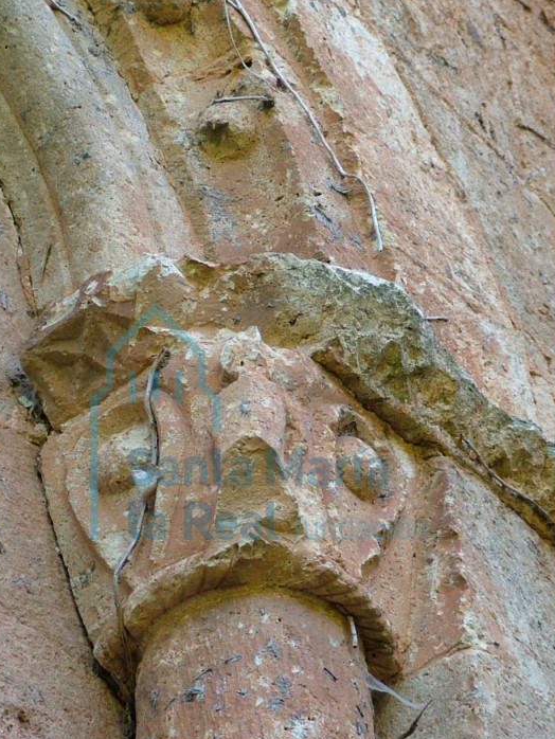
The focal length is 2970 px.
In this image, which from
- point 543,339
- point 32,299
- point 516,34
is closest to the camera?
point 32,299

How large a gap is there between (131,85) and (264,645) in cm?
232

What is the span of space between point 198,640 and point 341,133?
84.3 inches

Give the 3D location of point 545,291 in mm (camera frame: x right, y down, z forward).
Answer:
(640, -185, 7091)

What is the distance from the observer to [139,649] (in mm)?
4340

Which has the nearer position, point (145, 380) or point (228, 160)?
point (145, 380)

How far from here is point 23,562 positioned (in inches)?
178

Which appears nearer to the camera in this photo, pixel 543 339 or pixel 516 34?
pixel 543 339

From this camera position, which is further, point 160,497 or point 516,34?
point 516,34

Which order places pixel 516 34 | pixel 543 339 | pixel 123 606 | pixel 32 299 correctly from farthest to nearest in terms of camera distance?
pixel 516 34
pixel 543 339
pixel 32 299
pixel 123 606

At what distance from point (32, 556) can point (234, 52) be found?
1.87 metres

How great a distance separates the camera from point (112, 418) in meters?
4.86

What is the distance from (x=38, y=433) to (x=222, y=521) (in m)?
0.79

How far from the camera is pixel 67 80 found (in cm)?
575

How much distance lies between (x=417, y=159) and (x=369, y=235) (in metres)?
0.91

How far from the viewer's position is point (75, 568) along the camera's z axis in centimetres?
462

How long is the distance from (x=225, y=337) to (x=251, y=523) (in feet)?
2.36

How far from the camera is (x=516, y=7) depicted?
9.10 metres

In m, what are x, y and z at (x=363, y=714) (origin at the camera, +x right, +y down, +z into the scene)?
(0.12, 0.48, 4.17)

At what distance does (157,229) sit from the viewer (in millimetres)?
5551

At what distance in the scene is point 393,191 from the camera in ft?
20.2

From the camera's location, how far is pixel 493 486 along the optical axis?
520 cm

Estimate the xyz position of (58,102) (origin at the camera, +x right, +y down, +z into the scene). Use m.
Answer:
(-0.42, -0.51, 5.69)
